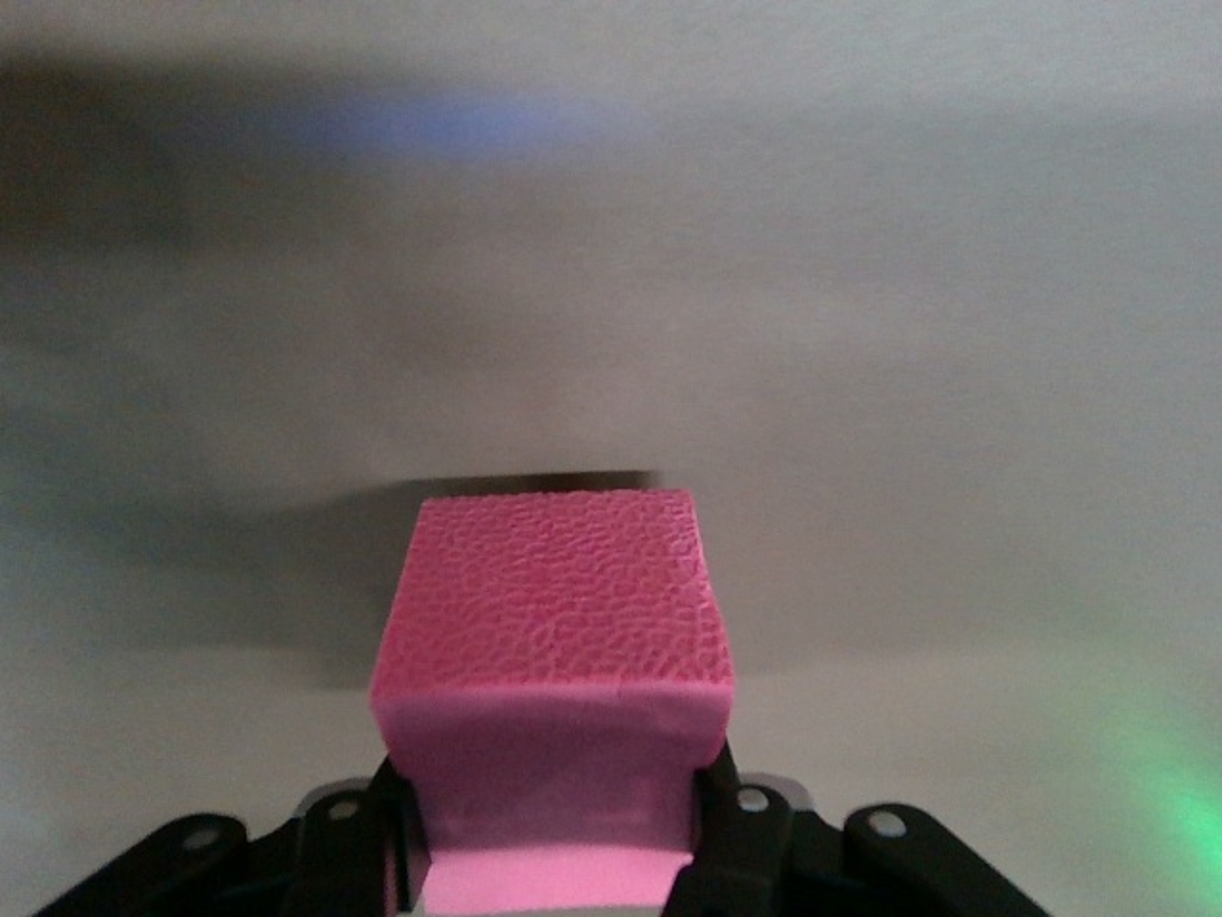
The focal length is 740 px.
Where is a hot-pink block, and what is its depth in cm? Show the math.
Position in the image: (554, 688)
Opposite edges: (373, 709), (732, 694)
Size in the image = √((732 - 373)² + (709 - 694)²) = 359 px
Physical size ≈ 5.4 cm
Depth = focal length × physical size / size in the image = 740 × 5.4 / 359 = 11.1 cm
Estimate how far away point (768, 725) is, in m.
0.24
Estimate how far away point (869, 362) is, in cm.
16.9
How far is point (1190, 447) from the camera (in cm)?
19.0
